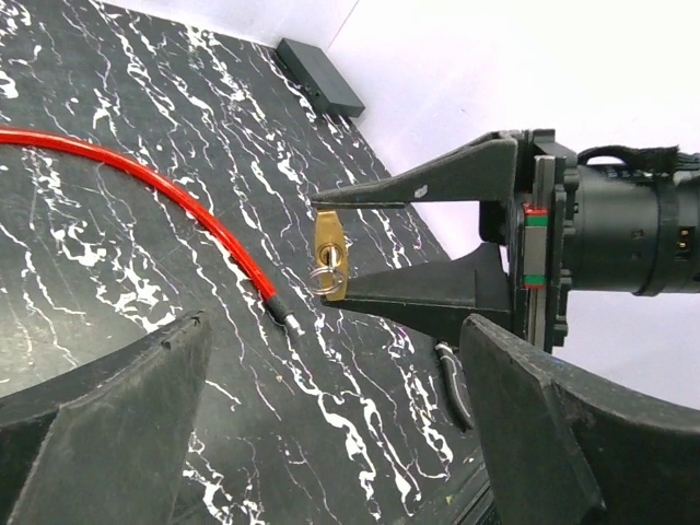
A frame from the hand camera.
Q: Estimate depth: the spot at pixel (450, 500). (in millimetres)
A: 462 mm
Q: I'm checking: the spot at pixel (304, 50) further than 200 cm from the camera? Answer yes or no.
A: No
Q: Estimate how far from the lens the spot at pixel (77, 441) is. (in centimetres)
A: 7.4 cm
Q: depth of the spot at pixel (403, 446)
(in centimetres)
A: 46.6 cm
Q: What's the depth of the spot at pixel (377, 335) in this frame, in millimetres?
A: 544 mm
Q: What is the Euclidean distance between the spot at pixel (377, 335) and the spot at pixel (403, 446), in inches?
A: 5.0 in
